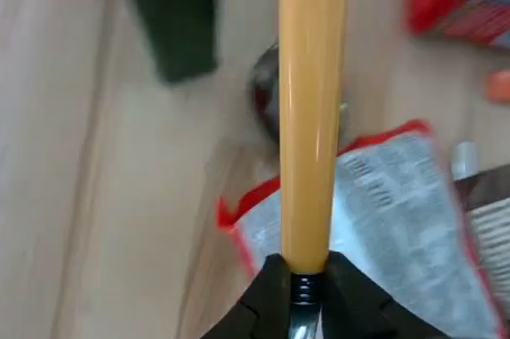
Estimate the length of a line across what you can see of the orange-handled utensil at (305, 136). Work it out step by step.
Actual size ≈ 1.4 cm
Opposite edges: (280, 136), (336, 136)
Size in pixels = 336 − 280 = 56 px
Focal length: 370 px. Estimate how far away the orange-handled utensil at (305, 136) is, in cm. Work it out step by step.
Distance from the camera = focal length × actual size ÷ size in pixels = 370 × 1.4 ÷ 56 = 9.2 cm
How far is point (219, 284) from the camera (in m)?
0.18
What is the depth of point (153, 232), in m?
0.17
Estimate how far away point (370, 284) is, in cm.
8.3
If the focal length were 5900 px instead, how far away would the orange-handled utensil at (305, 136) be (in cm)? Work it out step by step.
Distance from the camera = focal length × actual size ÷ size in pixels = 5900 × 1.4 ÷ 56 = 147.5 cm
